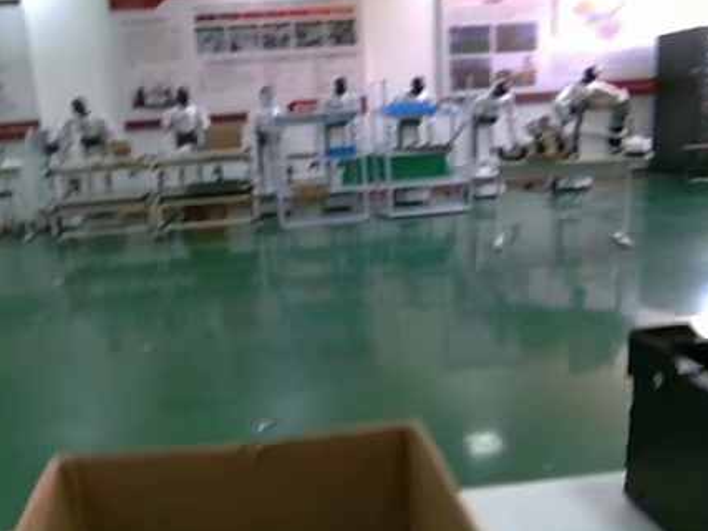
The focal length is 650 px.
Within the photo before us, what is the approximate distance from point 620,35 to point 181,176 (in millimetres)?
5053

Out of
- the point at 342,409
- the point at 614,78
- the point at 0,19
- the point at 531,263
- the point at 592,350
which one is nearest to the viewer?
the point at 342,409

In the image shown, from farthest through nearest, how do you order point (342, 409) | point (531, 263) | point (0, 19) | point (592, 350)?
1. point (0, 19)
2. point (531, 263)
3. point (592, 350)
4. point (342, 409)

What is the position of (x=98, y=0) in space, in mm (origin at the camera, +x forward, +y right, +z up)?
(6587, -2606, 2695)

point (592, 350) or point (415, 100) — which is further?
point (415, 100)

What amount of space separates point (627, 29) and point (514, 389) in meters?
6.25

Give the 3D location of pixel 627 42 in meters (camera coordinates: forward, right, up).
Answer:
(7.583, 2.999, 2.446)

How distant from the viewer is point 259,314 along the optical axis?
381.8 cm

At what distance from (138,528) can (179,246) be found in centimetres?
559.4

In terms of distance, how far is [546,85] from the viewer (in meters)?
7.57

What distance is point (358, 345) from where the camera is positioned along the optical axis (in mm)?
3217

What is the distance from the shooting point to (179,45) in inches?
269.23

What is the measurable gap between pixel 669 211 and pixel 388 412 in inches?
173.28

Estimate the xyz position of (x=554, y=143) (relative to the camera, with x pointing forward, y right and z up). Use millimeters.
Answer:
(4894, 1438, 872)

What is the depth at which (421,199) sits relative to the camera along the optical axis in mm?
6883

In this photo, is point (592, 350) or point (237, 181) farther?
point (237, 181)

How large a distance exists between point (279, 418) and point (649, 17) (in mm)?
6985

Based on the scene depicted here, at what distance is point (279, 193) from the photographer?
6.59 metres

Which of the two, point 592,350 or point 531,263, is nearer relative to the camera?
point 592,350

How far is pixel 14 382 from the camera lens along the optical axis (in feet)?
9.84

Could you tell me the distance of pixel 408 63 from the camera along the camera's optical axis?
732.4cm

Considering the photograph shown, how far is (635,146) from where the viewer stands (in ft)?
14.61

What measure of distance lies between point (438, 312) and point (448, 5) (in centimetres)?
471.7
